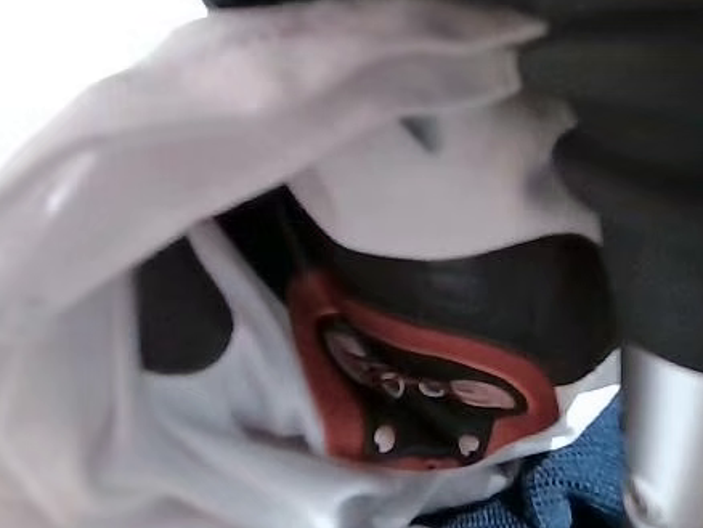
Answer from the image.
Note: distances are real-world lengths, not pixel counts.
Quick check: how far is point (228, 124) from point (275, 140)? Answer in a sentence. The 3D distance between point (228, 124) and point (275, 140) comes to 6 millimetres.
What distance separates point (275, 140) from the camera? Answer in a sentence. The image puts point (275, 140) at a depth of 72 millimetres.
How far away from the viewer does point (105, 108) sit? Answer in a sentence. Seen from the camera, point (105, 108) lies at a depth of 75 millimetres.
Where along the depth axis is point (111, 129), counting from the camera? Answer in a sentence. Point (111, 129) is at a depth of 75 millimetres.
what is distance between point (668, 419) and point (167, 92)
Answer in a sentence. The direct distance between point (668, 419) and point (167, 92) works out to 82 millimetres.
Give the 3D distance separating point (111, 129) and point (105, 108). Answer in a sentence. The distance separating point (111, 129) and point (105, 108) is roughly 3 millimetres.
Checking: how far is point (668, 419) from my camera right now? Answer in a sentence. In camera coordinates, point (668, 419) has a depth of 64 millimetres.
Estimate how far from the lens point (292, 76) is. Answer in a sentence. The z-distance from the camera to point (292, 76) is 69 millimetres.
